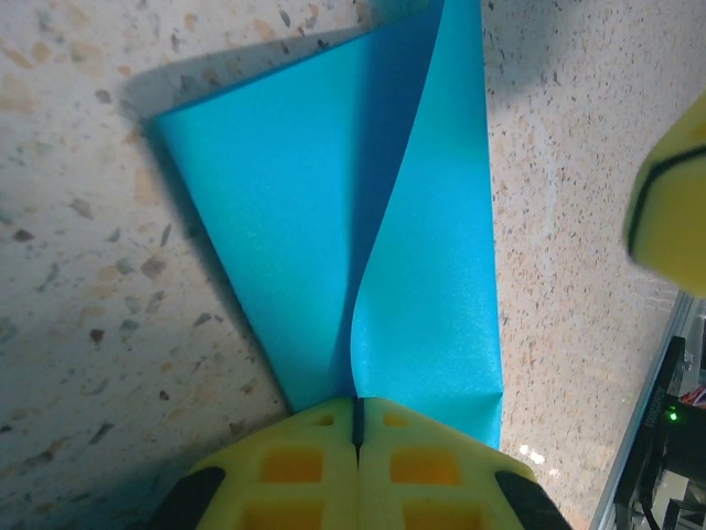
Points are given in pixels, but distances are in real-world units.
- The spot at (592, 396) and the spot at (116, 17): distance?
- It comes to 27.8 centimeters.
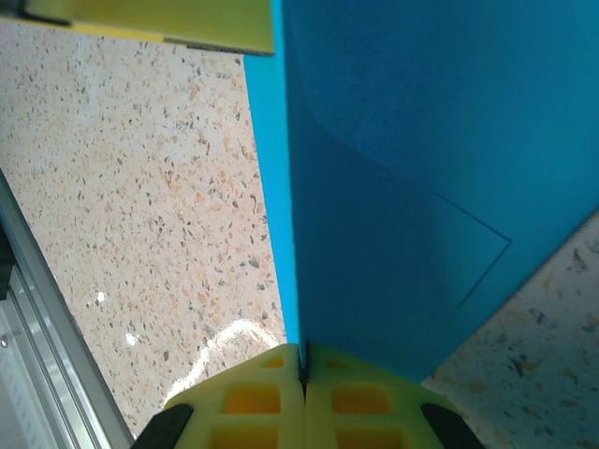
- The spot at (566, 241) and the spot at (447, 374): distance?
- It comes to 4.0 centimeters.
